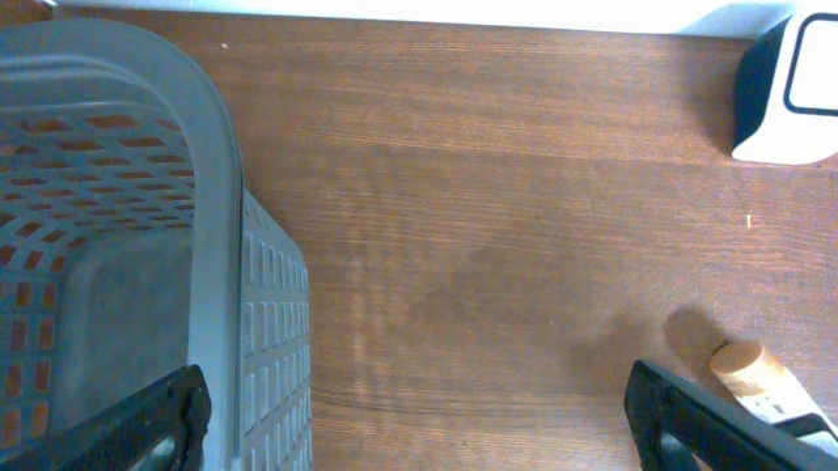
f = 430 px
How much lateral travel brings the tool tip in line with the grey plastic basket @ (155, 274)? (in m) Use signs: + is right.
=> -0.271
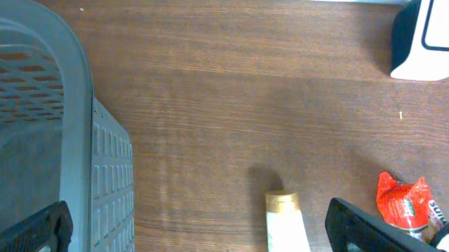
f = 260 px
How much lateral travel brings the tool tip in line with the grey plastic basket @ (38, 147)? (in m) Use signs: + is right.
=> -0.271
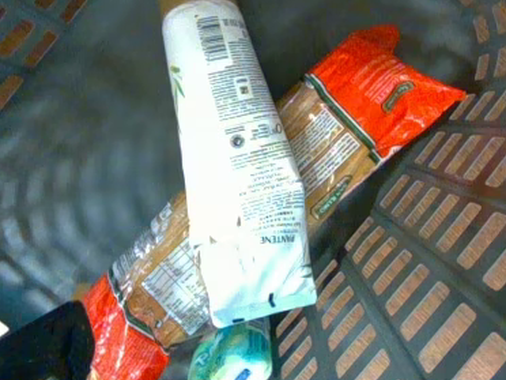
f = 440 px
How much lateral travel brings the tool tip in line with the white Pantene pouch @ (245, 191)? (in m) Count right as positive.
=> -0.034
